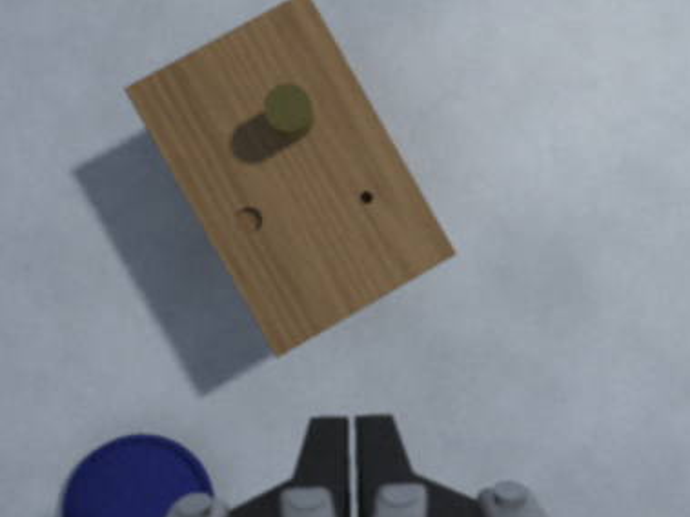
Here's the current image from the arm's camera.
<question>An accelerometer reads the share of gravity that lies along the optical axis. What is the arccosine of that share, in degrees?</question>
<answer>2</answer>
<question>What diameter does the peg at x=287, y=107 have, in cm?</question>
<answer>1.5</answer>
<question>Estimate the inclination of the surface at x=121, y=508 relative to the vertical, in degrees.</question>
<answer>90</answer>
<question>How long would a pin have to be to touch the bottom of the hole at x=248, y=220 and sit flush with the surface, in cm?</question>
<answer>0.4</answer>
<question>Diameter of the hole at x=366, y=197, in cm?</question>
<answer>0.5</answer>
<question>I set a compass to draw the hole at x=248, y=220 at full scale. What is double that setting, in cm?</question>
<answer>0.9</answer>
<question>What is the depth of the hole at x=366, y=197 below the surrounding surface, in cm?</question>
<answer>0.6</answer>
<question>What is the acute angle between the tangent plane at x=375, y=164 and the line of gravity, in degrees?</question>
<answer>90</answer>
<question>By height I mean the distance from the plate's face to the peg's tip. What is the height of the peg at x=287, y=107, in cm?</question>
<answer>2.5</answer>
